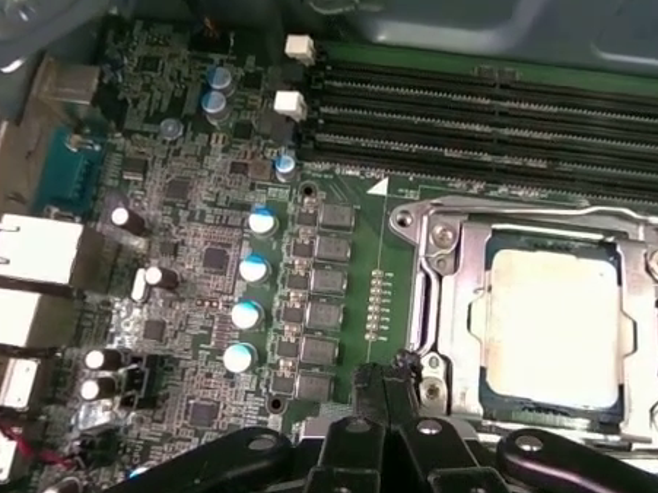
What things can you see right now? I can see a circuit board, a processor in a metal frame, dark memory slots, capacitors, small chips, metal port housings, a blue-green connector and my black gripper.
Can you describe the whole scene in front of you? I'm looking down at a green circuit board packed with electronic components. A processor in a metal frame sits on the right, with long dark memory slots above it and metal connectors along the left edge. My black gripper reaches in from the bottom of the view.
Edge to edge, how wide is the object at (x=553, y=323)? The object at (x=553, y=323) is roughly 45 millimeters across.
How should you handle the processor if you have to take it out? I should release the metal frame first, then lift the processor straight up by its edges without touching the contacts underneath.
